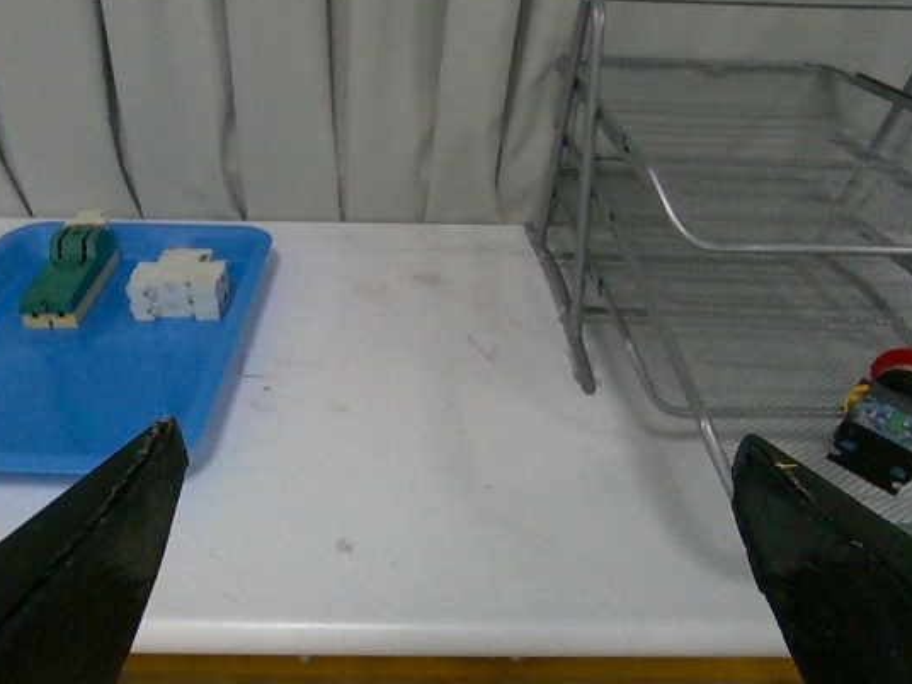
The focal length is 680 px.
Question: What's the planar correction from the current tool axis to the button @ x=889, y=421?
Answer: 23.9 cm right, 15.4 cm down

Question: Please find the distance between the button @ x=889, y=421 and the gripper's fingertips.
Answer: 33.4 cm

